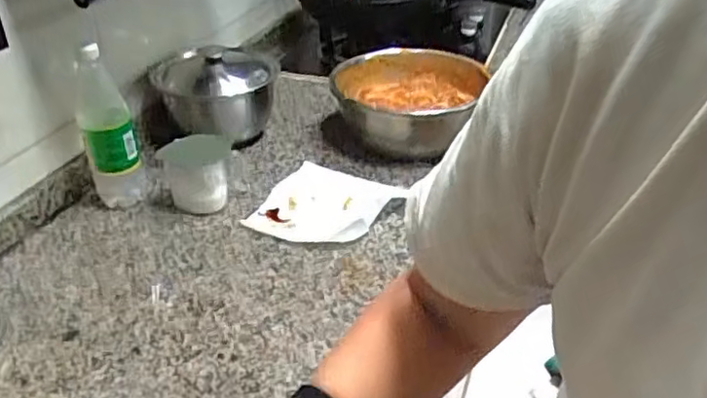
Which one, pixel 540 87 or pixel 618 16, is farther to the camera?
pixel 540 87

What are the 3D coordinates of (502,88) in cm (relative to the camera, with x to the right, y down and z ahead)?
(6.4, -4.8, 27.1)

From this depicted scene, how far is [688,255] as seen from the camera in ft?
0.695

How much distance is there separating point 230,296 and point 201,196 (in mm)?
211

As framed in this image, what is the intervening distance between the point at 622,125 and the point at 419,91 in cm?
93.5

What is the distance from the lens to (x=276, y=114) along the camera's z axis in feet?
4.004

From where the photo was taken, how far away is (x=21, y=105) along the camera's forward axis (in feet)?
2.823

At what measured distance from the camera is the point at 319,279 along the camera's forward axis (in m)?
0.800

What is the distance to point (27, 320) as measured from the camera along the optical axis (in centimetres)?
75.7

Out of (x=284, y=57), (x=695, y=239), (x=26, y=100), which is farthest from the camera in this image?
(x=284, y=57)

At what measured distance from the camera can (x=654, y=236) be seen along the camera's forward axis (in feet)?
0.723

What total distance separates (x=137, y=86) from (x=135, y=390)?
57.5 centimetres

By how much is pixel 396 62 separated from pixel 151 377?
72.5cm

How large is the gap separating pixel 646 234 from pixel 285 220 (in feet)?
2.356

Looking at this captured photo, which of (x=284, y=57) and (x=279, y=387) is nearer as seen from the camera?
(x=279, y=387)

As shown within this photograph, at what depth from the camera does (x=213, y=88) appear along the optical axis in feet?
3.320

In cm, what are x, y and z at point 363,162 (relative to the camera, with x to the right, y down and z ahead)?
(1.7, -5.9, 103.5)

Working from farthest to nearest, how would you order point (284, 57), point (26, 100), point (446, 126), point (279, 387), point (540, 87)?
point (284, 57), point (446, 126), point (26, 100), point (279, 387), point (540, 87)

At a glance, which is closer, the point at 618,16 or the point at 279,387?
the point at 618,16

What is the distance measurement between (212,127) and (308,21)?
449mm

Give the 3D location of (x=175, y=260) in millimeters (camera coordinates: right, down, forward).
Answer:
(-237, 82, 847)

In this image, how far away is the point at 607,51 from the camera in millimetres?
224

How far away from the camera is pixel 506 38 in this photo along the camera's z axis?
1.584 meters
